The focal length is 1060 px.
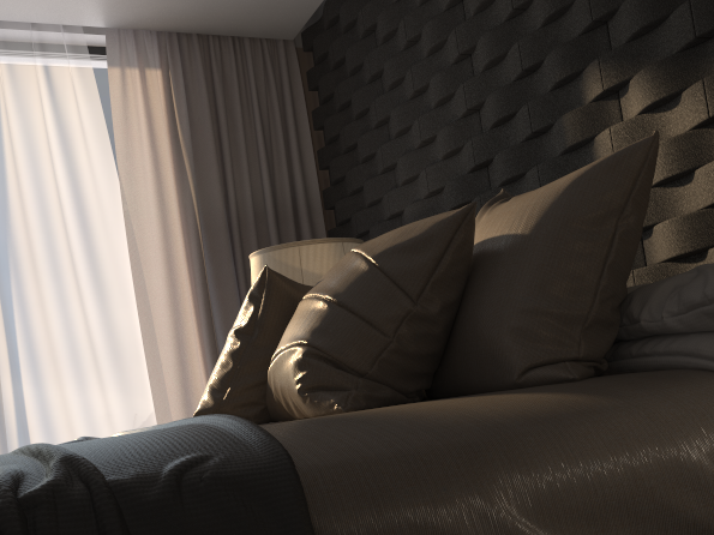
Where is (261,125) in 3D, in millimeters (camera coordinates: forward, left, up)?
(5157, 463, 687)

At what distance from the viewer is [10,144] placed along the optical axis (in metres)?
4.61

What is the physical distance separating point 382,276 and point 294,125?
3174mm

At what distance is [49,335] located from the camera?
456cm

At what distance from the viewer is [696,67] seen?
2596mm

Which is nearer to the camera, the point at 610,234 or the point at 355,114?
the point at 610,234

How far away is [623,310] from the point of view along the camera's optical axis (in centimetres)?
218

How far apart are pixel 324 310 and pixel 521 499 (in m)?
0.83

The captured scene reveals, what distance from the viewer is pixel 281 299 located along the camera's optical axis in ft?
8.27

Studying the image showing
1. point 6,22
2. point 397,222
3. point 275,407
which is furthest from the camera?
point 6,22

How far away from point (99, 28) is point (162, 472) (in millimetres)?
3973

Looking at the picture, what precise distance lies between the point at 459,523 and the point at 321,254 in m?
2.35

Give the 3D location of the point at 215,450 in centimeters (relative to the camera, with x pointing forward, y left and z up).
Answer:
(146, 20, -25)

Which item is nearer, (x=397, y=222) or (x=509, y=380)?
(x=509, y=380)

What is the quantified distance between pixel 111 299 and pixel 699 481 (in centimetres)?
353

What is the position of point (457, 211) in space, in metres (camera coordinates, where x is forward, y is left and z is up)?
(2.17, -0.21, 0.11)

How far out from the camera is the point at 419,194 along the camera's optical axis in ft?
13.7

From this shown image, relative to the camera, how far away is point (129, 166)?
4.84m

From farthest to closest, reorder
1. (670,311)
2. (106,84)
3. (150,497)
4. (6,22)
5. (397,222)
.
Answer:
(106,84) → (6,22) → (397,222) → (670,311) → (150,497)

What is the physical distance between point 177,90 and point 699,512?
3.90 meters

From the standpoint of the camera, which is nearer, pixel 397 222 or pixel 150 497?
pixel 150 497

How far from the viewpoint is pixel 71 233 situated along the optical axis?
186 inches

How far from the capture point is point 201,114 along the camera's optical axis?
505 cm
